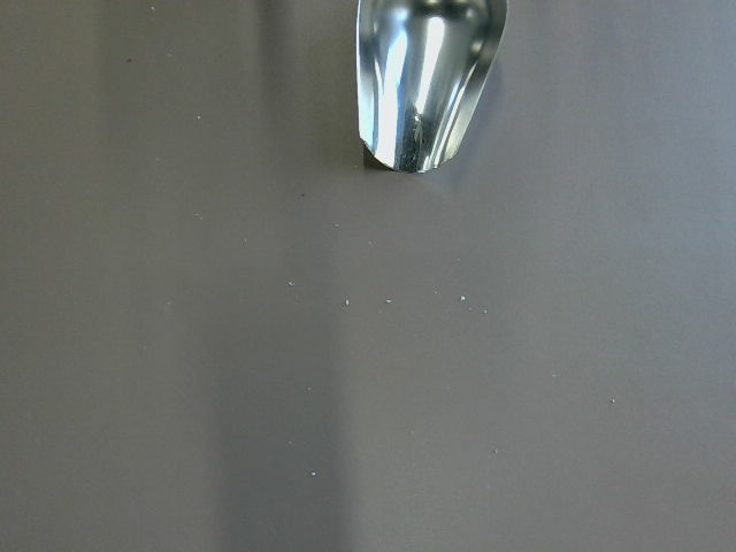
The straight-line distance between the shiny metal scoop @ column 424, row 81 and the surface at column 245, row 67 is 13 centimetres.
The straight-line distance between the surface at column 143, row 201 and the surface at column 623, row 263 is 34 centimetres.
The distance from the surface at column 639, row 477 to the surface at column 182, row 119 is 41 centimetres.
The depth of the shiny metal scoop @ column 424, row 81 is 36 centimetres.
